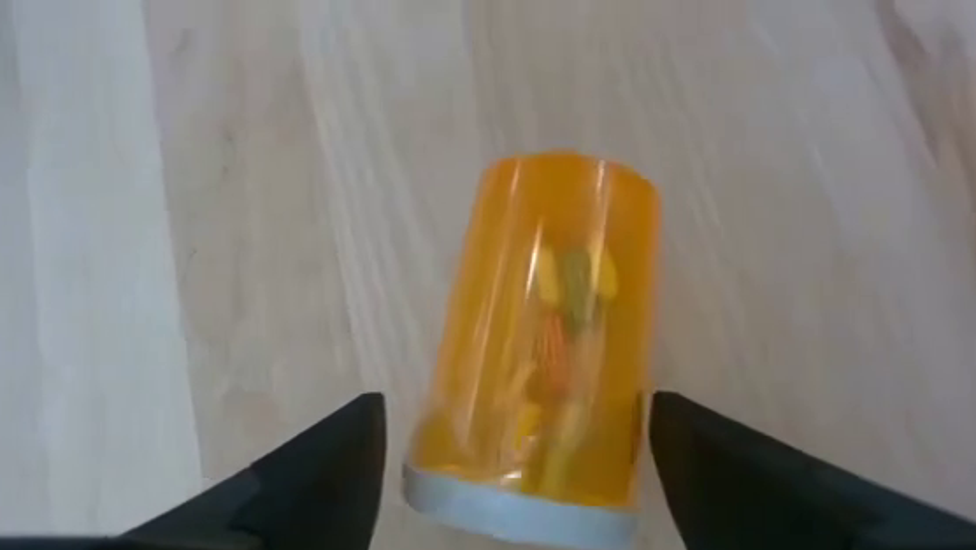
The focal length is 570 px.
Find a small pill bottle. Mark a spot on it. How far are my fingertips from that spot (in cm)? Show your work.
Where the fingertips would meet: pixel (522, 421), depth: about 11.0 cm
Small pill bottle: pixel (525, 441), depth: about 9.2 cm
Forward = object depth - fingertip depth = 9.2 - 11.0 = -1.8 cm
Right of the fingertips: about -0.1 cm
Down from the fingertips: about 0.0 cm
Distance = sqrt(forward^2 + right^2 + down^2) = sqrt((-1.8)^2 + (-0.1)^2 + 0.0^2) = 1.8 cm
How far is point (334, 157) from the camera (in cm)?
15.2
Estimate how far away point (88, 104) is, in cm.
17.2
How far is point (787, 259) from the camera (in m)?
0.13
